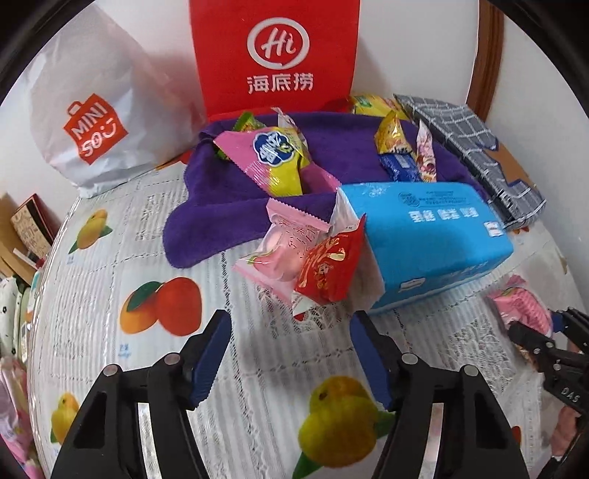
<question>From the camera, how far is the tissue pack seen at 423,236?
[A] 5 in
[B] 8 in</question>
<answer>A</answer>
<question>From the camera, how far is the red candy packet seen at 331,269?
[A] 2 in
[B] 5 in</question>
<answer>B</answer>
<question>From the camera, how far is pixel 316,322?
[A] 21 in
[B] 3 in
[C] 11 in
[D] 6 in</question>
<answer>D</answer>
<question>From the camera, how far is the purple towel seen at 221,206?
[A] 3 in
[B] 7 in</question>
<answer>B</answer>
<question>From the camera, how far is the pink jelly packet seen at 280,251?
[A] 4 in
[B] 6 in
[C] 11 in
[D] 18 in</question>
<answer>B</answer>
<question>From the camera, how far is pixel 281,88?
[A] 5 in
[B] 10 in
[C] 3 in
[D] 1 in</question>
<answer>B</answer>
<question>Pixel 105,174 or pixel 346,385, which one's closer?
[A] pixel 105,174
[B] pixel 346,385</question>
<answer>B</answer>
